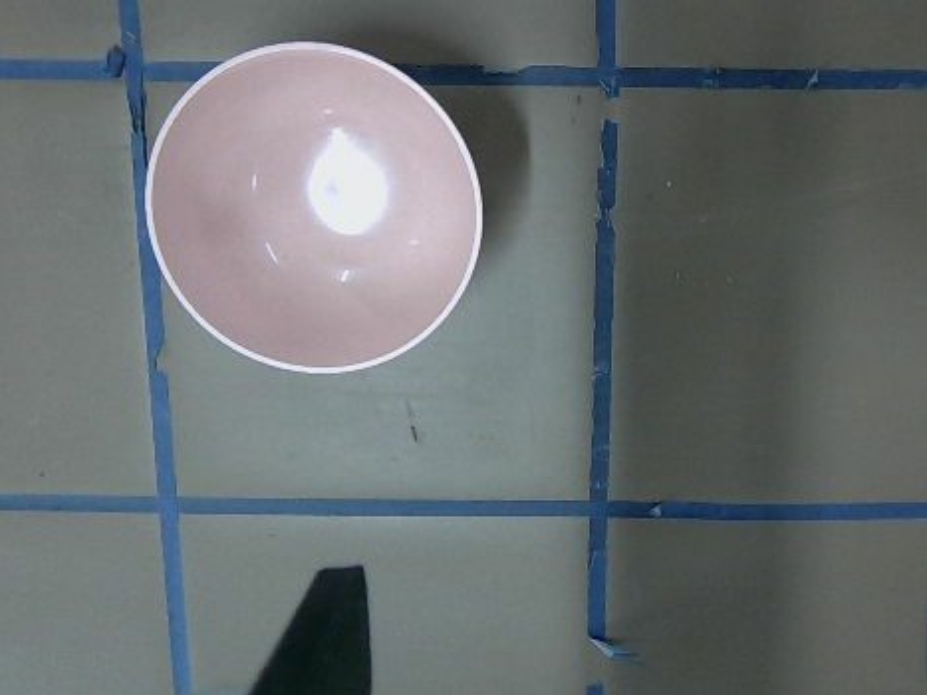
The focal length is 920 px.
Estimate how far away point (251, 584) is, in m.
0.523
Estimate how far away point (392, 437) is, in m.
0.506
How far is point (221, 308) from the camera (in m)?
0.431
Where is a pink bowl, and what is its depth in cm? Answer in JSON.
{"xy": [316, 195], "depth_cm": 47.3}
